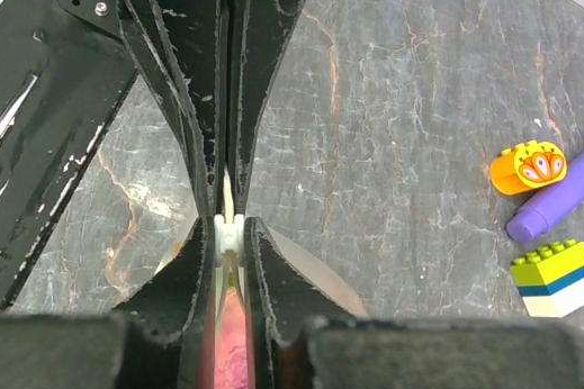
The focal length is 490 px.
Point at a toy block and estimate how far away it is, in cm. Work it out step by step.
Pixel: (529, 166)
Endpoints: (489, 176), (564, 156)
Size in pixels = sqrt((564 - 489)**2 + (176 - 156)**2) = 78 px
Physical size ~ 7.1 cm
Distance from the camera = focal length * physical size / size in pixels = 490 * 7.1 / 78 = 44.6 cm
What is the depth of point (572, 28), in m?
0.562
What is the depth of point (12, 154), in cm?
34.8
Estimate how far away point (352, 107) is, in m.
0.446
